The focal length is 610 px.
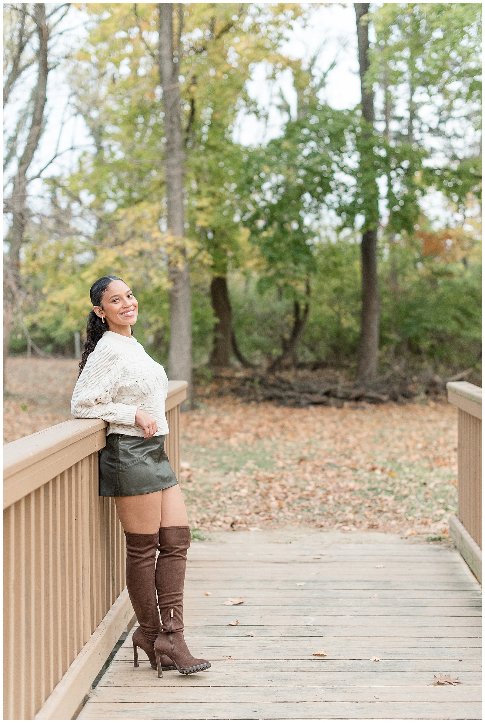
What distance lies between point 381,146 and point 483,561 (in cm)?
1140

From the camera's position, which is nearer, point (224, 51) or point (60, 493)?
point (60, 493)

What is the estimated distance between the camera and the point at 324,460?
8664mm

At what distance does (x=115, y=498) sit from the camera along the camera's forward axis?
2781 millimetres

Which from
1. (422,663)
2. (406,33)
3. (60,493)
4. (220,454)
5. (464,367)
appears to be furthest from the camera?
(464,367)

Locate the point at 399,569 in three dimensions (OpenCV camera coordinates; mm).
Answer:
(1104, 1469, 4301)

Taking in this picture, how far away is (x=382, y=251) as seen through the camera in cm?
1828

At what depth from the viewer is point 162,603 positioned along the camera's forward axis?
2.81 metres

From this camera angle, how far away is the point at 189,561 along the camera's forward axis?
14.8 feet

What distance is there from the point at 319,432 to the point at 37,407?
21.1ft

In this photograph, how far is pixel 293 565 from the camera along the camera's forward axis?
4.41 meters

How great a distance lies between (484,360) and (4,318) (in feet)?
24.2

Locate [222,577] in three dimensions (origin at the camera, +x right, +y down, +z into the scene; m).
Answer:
(-0.14, 1.48, 4.18)

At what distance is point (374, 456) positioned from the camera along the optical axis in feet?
29.0

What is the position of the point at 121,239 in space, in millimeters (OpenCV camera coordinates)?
(-2151, -2167, 10836)

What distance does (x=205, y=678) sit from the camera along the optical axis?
9.34ft

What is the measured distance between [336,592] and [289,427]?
736 cm

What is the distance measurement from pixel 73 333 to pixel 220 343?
11.2 meters

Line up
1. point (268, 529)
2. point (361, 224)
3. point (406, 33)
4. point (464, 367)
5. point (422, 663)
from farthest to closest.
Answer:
point (464, 367) > point (361, 224) > point (406, 33) > point (268, 529) > point (422, 663)

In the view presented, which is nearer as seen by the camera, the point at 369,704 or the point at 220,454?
the point at 369,704

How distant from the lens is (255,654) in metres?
3.06

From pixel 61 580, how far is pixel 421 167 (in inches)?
516

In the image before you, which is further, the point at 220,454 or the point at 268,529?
the point at 220,454
